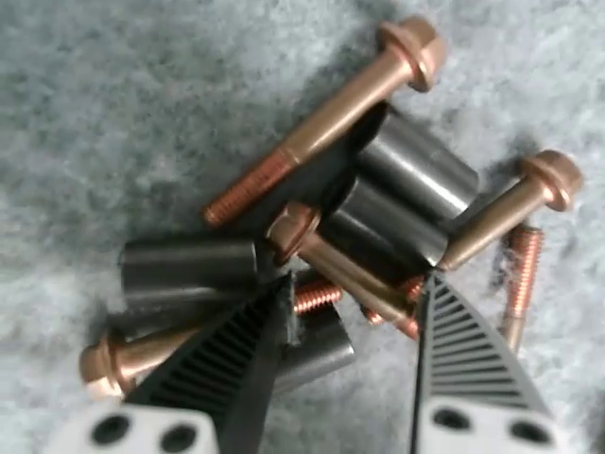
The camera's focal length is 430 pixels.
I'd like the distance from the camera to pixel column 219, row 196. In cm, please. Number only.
12.9
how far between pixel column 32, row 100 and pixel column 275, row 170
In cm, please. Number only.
6.9
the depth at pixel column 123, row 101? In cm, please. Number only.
12.2
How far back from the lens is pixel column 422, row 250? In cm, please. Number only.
13.5
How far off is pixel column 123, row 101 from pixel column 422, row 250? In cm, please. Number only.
10.0
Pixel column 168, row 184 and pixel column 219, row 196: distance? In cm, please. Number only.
1.6
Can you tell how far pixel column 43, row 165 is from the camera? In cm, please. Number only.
12.1
